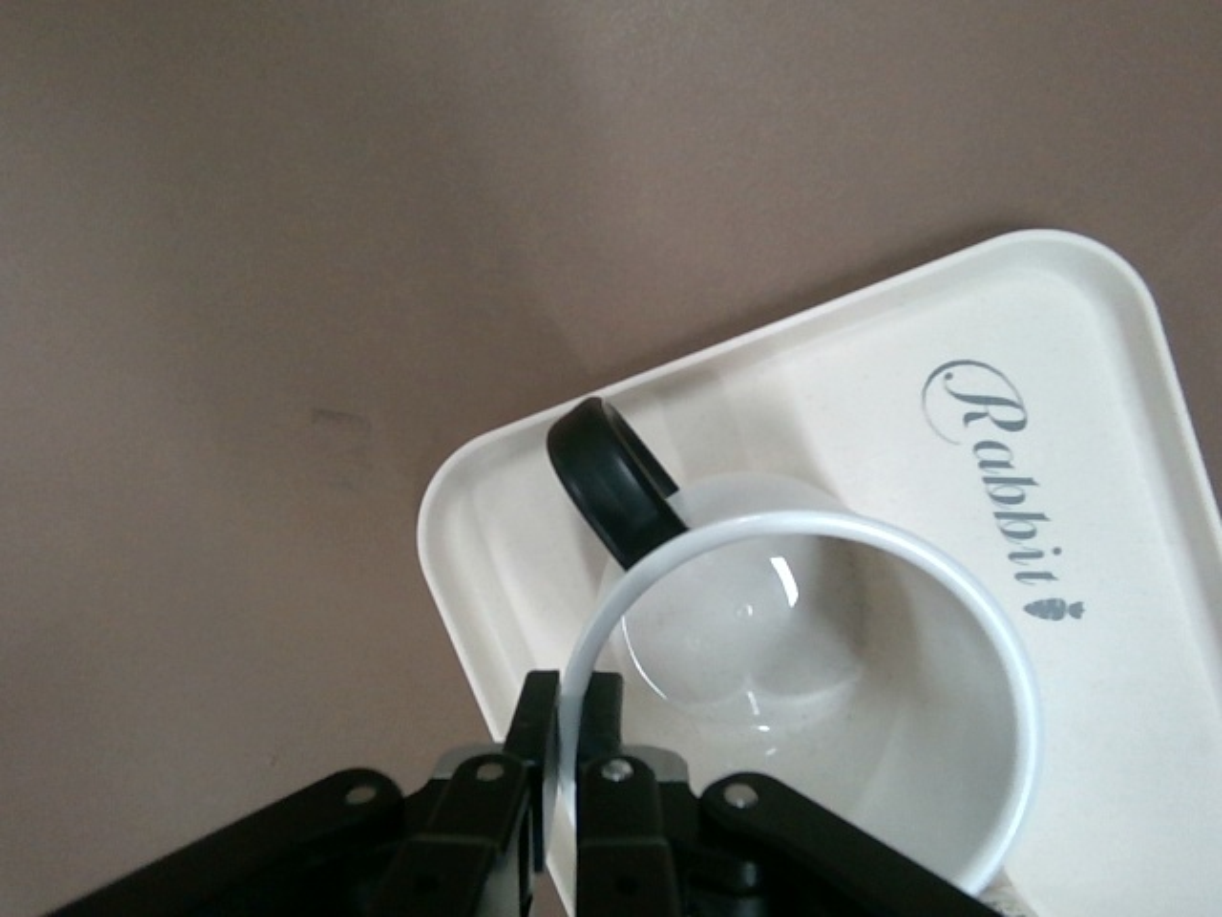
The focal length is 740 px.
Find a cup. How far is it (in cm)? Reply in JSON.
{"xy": [804, 640], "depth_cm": 21.7}
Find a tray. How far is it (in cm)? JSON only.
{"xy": [986, 402], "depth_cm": 21.5}
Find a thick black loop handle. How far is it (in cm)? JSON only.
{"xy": [617, 486], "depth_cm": 15.1}
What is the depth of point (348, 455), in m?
0.232
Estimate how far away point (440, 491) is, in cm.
22.1
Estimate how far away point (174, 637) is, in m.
0.244
